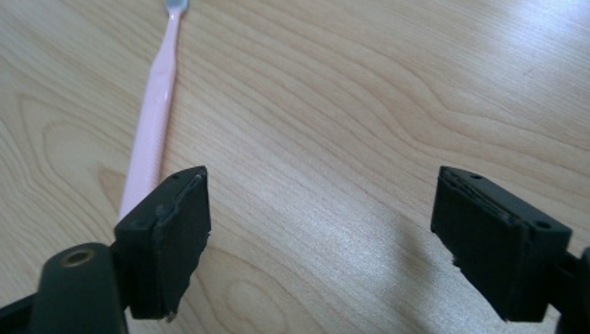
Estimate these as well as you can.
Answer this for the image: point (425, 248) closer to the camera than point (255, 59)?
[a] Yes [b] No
[a] Yes
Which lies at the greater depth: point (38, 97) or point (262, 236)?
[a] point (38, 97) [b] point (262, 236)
[a] point (38, 97)
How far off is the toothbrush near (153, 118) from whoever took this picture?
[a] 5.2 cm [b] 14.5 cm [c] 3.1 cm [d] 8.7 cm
[b] 14.5 cm
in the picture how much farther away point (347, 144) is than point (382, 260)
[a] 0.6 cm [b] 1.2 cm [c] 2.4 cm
[c] 2.4 cm
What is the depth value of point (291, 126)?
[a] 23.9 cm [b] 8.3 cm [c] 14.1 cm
[c] 14.1 cm
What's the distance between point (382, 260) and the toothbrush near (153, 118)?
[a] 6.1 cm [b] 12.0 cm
[b] 12.0 cm
